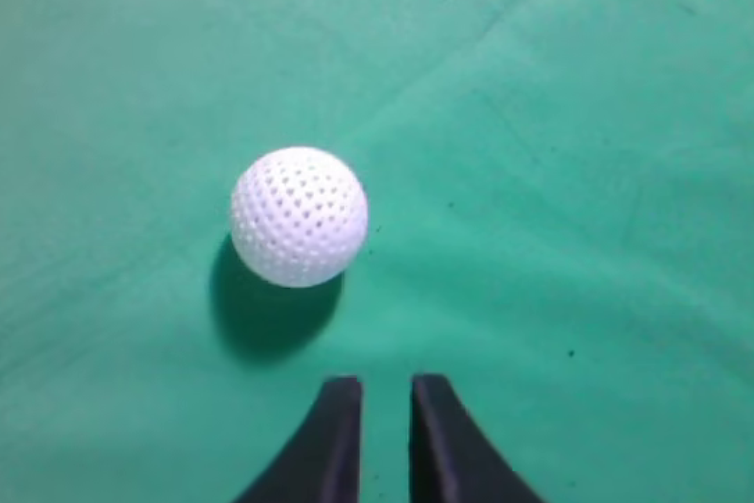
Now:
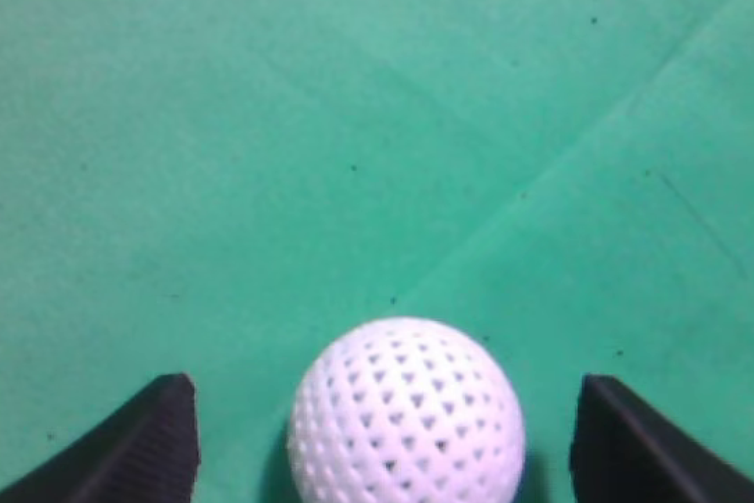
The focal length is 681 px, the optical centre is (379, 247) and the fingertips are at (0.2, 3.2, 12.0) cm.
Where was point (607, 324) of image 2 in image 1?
[444, 186]
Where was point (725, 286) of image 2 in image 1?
[524, 169]
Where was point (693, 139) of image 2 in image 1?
[506, 75]
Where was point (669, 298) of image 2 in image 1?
[487, 173]
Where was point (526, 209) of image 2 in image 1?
[396, 110]
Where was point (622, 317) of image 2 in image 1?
[455, 182]
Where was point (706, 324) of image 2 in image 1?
[511, 192]
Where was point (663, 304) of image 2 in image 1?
[482, 177]
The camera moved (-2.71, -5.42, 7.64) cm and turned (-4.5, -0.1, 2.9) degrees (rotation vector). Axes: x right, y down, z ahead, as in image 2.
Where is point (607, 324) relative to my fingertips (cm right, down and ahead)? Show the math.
Same point in image 1: (444, 186)
Lens distortion: small
Without the rotation = (444, 186) rotated by (4.5, 0.1, -2.9) degrees = (441, 128)
Shift in y = 128 − 324 = -196 px
Pixels from centre = 128 − 247 = -119 px
Depth = (focal length × move down − pixels from centre × move ahead) ÷ shift = (681 × (-5.42) − (-119) × 7.64) ÷ (-196) = (-3691.02 − (-909.16)) ÷ (-196) = -2781.86 ÷ (-196) = 14.2 cm
Right of the camera = (x − centre x) × depth ÷ focal length = (607 − 379) × 14.2 ÷ 681 = 4.8 cm
Down from the camera = (y − centre y) × depth ÷ focal length = (324 − 247) × 14.2 ÷ 681 = 1.6 cm
Offset = (right, down, depth) − fingertips = (4.8, 1.6, 14.2) − (0.2, 3.2, 12.0) = (4.6, -1.6, 2.2) cm
Between the fingers? no
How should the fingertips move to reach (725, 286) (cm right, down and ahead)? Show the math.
Same point in image 1: (524, 169)
Lens distortion: small
Without the rotation = (524, 169) rotated by (4.5, 0.1, -2.9) degrees = (522, 107)
Shift in x = 522 − 725 = -203 px
Pixels from centre = 522 − 379 = 143 px
Depth = (focal length × move right − pixels from centre × move ahead) ÷ shift = (681 × (-2.71) − 143 × 7.64) ÷ (-203) = (-1845.51 − 1092.52) ÷ (-203) = -2938.03 ÷ (-203) = 14.5 cm
Right of the camera = (x − centre x) × depth ÷ focal length = (725 − 379) × 14.5 ÷ 681 = 7.4 cm
Down from the camera = (y − centre y) × depth ÷ focal length = (286 − 247) × 14.5 ÷ 681 = 0.8 cm
Offset = (right, down, depth) − fingertips = (7.4, 0.8, 14.5) − (0.2, 3.2, 12.0) = (7.2, -2.4, 2.5) cm
Between the fingers? no
